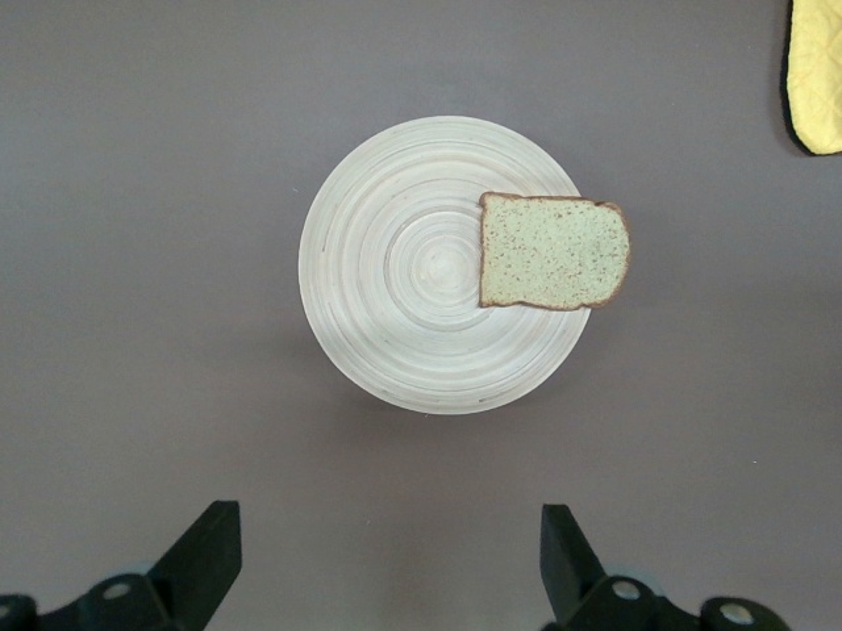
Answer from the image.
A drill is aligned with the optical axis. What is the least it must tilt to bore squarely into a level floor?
11°
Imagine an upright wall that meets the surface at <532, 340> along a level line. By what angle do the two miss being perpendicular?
20°
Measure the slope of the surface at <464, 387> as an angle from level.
22°
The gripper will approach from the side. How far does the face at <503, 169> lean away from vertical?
73°
